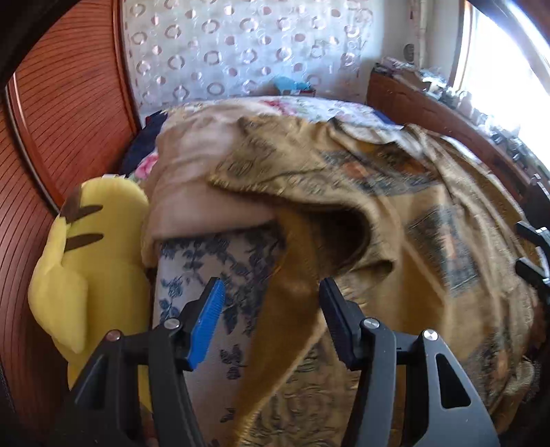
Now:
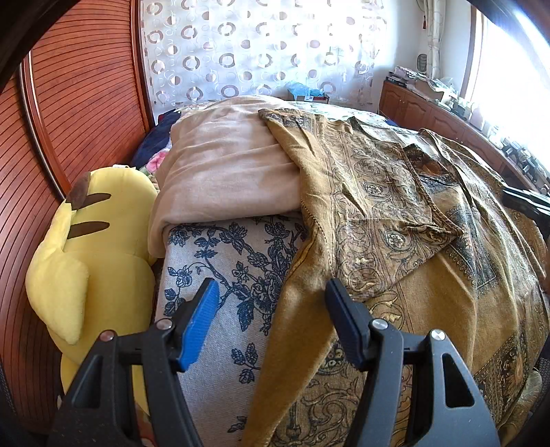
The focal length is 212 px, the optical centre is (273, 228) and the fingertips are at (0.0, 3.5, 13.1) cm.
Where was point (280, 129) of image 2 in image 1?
[259, 138]
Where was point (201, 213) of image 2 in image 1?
[188, 227]
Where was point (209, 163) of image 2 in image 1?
[192, 177]
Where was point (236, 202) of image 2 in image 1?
[219, 215]
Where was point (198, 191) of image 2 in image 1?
[183, 206]
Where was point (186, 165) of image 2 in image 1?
[171, 180]
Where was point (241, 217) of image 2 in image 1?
[223, 230]
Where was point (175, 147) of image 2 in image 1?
[160, 160]
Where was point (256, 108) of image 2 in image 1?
[237, 116]
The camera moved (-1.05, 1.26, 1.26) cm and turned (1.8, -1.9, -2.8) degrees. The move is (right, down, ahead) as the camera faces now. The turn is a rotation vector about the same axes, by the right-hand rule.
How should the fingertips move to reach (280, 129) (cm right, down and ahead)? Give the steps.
In image 1: (259, 138)
Lens distortion: too large to triangulate
Depth by eye ≈ 20.4 cm
Right of the camera ≈ 0.8 cm
Down from the camera ≈ -10.3 cm
From the fingertips = (right, down, depth) - fingertips = (0.8, -10.3, 20.4) - (0.0, 3.5, 13.1) = (0.8, -13.8, 7.3) cm
Between the fingers? no
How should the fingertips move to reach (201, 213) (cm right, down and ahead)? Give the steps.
In image 1: (188, 227)
Lens distortion: small
With the camera's turn undone = (188, 227) rotated by (-1.8, 1.9, 2.8) degrees = (196, 230)
Shift in y = 230 - 213 = 17 px
Pixels from centre = 230 - 228 = 2 px
Depth = (focal length · move down - pixels from centre · move ahead) / shift = (212 · 1.26 - 2 · 1.26) / 17 = (267.12 - 2.52) / 17 = 264.6 / 17 = 15.6 cm
Right of the camera = (x - centre x) · depth / focal length = (201 - 273) · 15.6 / 212 = -5.3 cm
Down from the camera = (y - centre y) · depth / focal length = (213 - 228) · 15.6 / 212 = -1.1 cm
From the fingertips = (right, down, depth) - fingertips = (-5.3, -1.1, 15.6) - (0.0, 3.5, 13.1) = (-5.3, -4.6, 2.5) cm
Between the fingers? no
